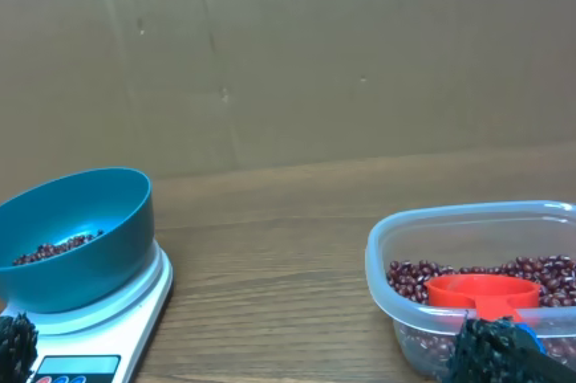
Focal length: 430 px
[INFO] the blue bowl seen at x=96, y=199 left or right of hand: left
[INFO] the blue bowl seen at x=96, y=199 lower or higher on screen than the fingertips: higher
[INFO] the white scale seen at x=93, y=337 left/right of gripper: left
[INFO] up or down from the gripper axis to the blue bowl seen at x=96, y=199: down
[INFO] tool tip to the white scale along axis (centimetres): 19.0
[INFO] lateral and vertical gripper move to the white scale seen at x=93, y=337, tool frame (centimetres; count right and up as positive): (-12.5, -18.6)
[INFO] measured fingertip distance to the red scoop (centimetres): 21.8
